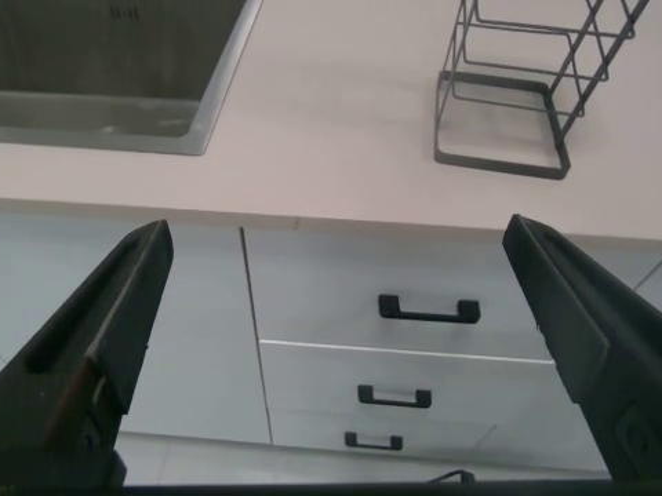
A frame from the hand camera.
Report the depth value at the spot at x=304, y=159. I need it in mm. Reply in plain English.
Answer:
Along the camera's viewing axis, the spot at x=304, y=159 is 394 mm out.
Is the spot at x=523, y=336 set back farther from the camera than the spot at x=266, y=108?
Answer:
yes
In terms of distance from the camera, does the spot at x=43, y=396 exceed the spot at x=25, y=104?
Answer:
no
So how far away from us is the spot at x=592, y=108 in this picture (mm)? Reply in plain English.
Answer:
The distance from the camera to the spot at x=592, y=108 comes out to 459 mm.
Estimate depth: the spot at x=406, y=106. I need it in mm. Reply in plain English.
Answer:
In this image, the depth of the spot at x=406, y=106 is roughly 446 mm.
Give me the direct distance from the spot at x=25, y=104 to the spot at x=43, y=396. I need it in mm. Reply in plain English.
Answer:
The actual distance between the spot at x=25, y=104 and the spot at x=43, y=396 is close to 790 mm.
